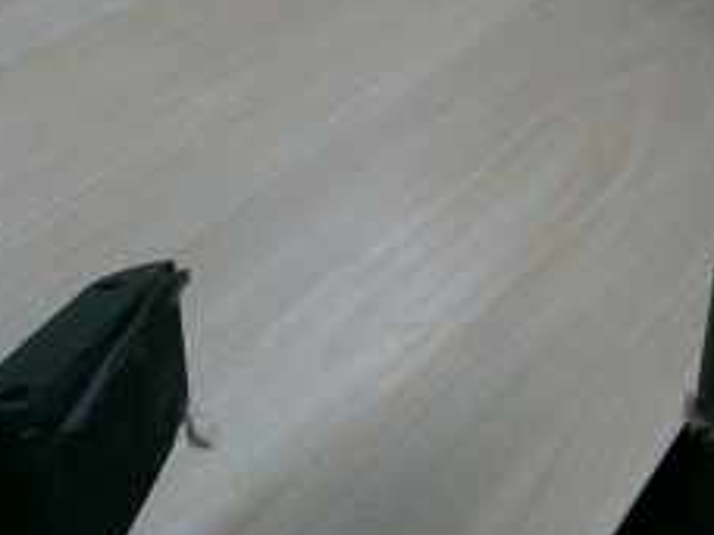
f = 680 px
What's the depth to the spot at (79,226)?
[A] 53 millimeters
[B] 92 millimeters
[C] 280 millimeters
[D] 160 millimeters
D

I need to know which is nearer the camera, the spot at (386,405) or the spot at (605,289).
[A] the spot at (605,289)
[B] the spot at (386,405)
B

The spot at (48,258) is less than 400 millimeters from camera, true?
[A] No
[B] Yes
B

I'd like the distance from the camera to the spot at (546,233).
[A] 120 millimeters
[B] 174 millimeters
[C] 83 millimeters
B

